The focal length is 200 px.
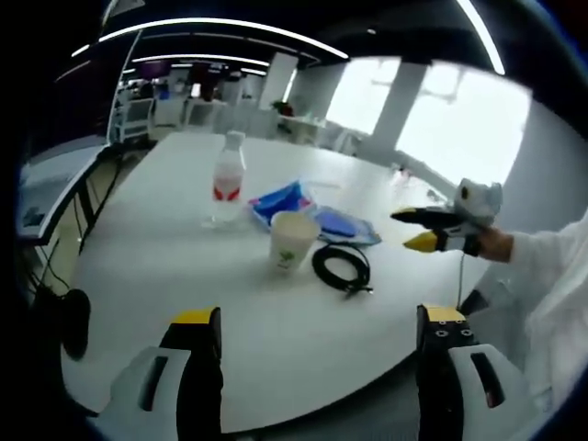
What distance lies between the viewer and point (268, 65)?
165.41 inches

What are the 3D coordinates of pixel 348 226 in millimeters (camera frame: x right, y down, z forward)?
(89, 2, 476)

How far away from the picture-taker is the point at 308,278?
0.315 m

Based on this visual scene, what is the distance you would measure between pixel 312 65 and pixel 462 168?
17.133 ft

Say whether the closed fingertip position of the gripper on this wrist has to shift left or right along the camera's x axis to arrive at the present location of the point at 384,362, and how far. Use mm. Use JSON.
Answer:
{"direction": "right", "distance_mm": 105}

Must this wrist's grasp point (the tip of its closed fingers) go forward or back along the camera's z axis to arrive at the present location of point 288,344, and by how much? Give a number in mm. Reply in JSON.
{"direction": "forward", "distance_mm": 87}

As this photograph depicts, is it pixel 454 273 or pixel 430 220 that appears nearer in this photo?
pixel 430 220

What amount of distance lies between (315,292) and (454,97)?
309.1 cm

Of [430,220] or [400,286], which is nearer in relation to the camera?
[430,220]

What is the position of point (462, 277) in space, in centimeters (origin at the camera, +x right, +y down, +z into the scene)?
(48.1, 16.4, 47.3)

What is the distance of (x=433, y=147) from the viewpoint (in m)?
2.197

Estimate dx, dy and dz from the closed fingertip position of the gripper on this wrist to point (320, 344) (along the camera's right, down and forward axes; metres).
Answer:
(0.013, 0.106, 0.097)

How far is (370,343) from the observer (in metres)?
0.240

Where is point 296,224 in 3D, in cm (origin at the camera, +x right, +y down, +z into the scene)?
(-2.6, -0.2, 31.2)

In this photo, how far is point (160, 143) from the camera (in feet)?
1.998

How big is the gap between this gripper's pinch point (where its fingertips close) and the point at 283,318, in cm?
14.3

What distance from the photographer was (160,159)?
19.47 inches

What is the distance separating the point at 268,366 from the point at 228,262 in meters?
0.172

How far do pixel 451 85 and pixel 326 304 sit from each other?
3226 millimetres

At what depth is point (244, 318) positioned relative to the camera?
22.2 centimetres

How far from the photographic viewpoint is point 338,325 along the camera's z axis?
0.254 metres

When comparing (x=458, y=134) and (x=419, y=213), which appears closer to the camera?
(x=419, y=213)

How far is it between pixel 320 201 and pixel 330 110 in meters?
4.386

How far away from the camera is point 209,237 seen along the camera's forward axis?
0.314 meters

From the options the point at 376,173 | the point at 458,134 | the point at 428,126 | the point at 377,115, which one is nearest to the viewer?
the point at 376,173

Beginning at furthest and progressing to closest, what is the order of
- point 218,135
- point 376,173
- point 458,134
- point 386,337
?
point 458,134 > point 376,173 > point 218,135 > point 386,337

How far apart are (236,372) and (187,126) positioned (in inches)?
86.99
